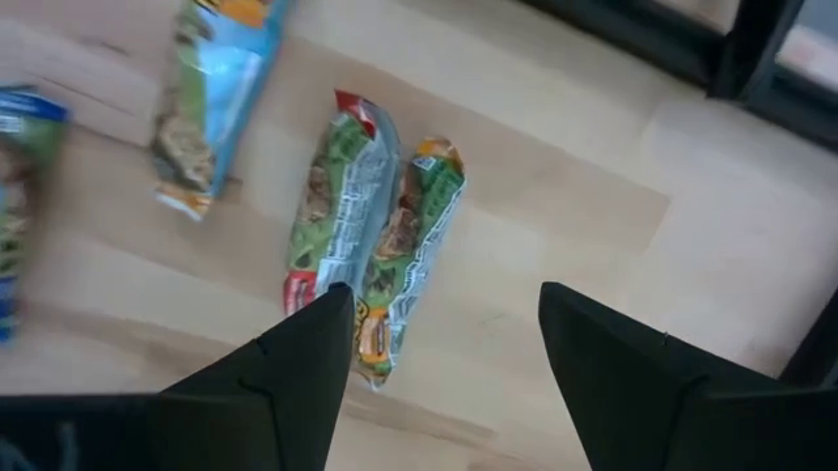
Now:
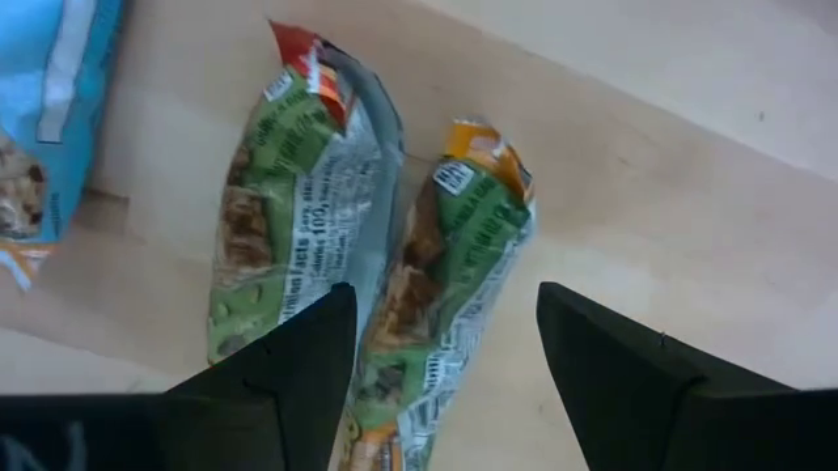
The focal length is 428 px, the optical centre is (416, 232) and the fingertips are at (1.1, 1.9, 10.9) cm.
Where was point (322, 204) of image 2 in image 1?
[356, 181]
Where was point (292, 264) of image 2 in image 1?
[339, 213]
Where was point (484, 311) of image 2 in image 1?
[439, 237]
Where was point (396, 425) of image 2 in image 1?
[387, 310]
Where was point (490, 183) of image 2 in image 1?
[444, 164]
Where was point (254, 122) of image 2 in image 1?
[330, 134]
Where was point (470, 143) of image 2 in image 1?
[433, 147]
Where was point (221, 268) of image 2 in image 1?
[303, 211]
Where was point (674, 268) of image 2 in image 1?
[551, 229]
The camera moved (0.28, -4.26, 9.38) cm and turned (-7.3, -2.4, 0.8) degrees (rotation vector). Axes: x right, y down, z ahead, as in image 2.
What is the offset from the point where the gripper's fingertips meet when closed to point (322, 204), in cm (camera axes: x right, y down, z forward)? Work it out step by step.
In image 1: (356, 181)
Lens distortion: small
Without the rotation = (356, 181) rotated by (7.3, 2.4, -0.8) degrees = (372, 126)
Parallax in y = 126 - 204 = -78 px
Pixels from centre = 126 - 232 = -106 px
Depth = (focal length * move down - pixels from centre * move ahead) / parallax = (428 * (-4.26) - (-106) * 9.38) / (-78) = (-1823.28 - (-994.28)) / (-78) = -829 / (-78) = 10.6 cm
Right of the camera = (x - centre x) * depth / focal length = (322 - 416) * 10.6 / 428 = -2.3 cm
Down from the camera = (y - centre y) * depth / focal length = (204 - 232) * 10.6 / 428 = -0.7 cm
From the fingertips = (right, down, depth) - fingertips = (-2.3, -0.7, 10.6) - (1.1, 1.9, 10.9) = (-3.4, -2.6, -0.3) cm
Between the fingers? no
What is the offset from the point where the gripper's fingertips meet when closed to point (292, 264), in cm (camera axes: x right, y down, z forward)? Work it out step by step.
In image 1: (339, 213)
Lens distortion: small
Without the rotation = (339, 213) rotated by (7.3, 2.4, -0.8) degrees = (356, 159)
Parallax in y = 159 - 264 = -105 px
Pixels from centre = 159 - 232 = -73 px
Depth = (focal length * move down - pixels from centre * move ahead) / parallax = (428 * (-4.26) - (-73) * 9.38) / (-105) = (-1823.28 - (-684.74)) / (-105) = -1138.54 / (-105) = 10.8 cm
Right of the camera = (x - centre x) * depth / focal length = (292 - 416) * 10.8 / 428 = -3.1 cm
Down from the camera = (y - centre y) * depth / focal length = (264 - 232) * 10.8 / 428 = 0.8 cm
From the fingertips = (right, down, depth) - fingertips = (-3.1, 0.8, 10.8) - (1.1, 1.9, 10.9) = (-4.2, -1.1, -0.1) cm
Between the fingers? maybe
